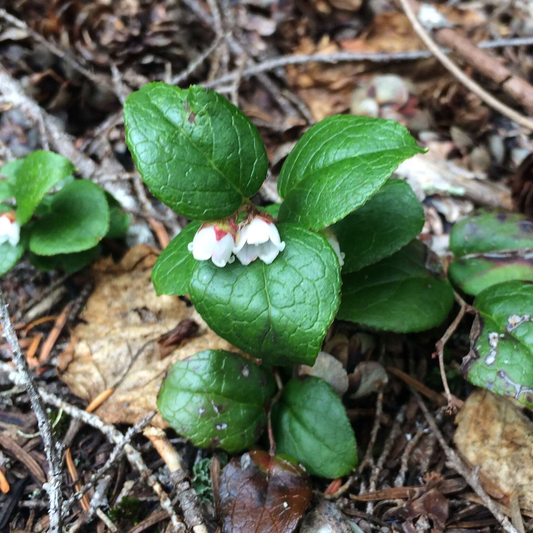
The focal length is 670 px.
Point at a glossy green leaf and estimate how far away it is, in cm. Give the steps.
Position in the image: (272, 299)
Edge pixels: (201, 315), (341, 282)
Size in pixels = √((341 - 201)² + (315 - 282)²) = 144 px
Real size ≈ 2.0 cm
Depth = focal length · real size / size in pixels = 670 · 2.0 / 144 = 9.3 cm
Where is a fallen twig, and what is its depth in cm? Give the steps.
Position in the image: (108, 462)
Edge pixels: (63, 514), (153, 411)
Size in pixels = √((153 - 63)² + (514 - 411)²) = 137 px
Real size ≈ 2.1 cm
Depth = focal length · real size / size in pixels = 670 · 2.1 / 137 = 10.3 cm
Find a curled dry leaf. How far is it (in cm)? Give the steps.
Position in the image: (132, 338)
Edge pixels: (113, 422), (153, 248)
Size in pixels = √((153 - 113)² + (422 - 248)²) = 179 px
Real size ≈ 3.2 cm
Depth = focal length · real size / size in pixels = 670 · 3.2 / 179 = 12.0 cm
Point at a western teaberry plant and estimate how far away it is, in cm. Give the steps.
Position in the image: (278, 262)
Edge pixels: (218, 94), (312, 472)
Size in pixels = √((312 - 218)² + (472 - 94)²) = 390 px
Real size ≈ 5.5 cm
Depth = focal length · real size / size in pixels = 670 · 5.5 / 390 = 9.4 cm
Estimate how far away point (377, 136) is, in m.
0.09
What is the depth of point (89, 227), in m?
0.12
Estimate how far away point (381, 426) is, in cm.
11.4
